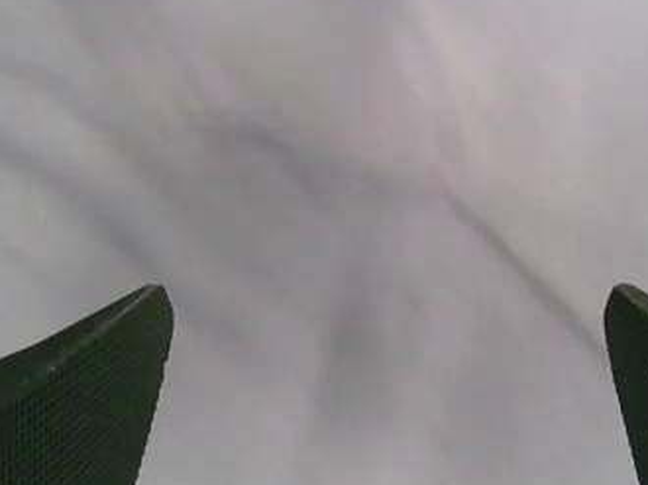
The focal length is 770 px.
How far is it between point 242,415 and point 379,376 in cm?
4.6

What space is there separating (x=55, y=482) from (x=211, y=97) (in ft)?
0.563

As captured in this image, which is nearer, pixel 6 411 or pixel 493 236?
pixel 6 411

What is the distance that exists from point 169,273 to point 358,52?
0.314ft

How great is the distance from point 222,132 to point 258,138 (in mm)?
12

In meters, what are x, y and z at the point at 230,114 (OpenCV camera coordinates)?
(-0.030, -0.042, 0.257)

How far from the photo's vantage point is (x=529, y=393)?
252mm

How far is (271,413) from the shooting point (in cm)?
25.7

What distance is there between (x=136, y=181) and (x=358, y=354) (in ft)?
0.302

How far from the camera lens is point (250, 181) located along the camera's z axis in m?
0.257

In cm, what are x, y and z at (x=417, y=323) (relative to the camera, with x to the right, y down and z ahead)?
(3.1, 2.6, 25.4)

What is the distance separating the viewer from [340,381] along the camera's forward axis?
10.06 inches

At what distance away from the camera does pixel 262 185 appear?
256 millimetres

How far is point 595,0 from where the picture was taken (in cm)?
24.8

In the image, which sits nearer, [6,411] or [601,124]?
[6,411]

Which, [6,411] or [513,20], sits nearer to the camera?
[6,411]

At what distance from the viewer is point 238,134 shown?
0.257 metres

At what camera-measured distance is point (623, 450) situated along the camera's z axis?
0.823ft

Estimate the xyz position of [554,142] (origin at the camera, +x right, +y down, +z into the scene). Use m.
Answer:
(0.077, -0.033, 0.250)

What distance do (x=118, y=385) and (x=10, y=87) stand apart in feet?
0.555

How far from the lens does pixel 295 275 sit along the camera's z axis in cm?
25.6
